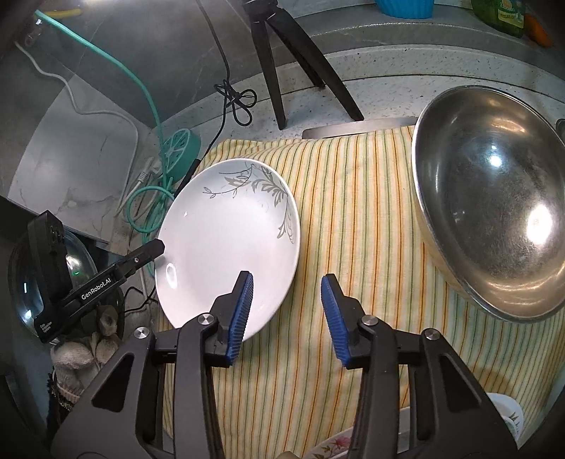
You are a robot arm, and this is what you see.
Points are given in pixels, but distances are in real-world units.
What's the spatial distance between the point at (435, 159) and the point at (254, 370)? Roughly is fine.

0.21 m

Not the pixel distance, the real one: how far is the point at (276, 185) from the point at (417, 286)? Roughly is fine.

0.14 m

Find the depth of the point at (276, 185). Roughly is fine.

0.19 m

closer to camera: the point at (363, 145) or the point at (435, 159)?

the point at (435, 159)

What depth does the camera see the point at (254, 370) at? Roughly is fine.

0.16 m

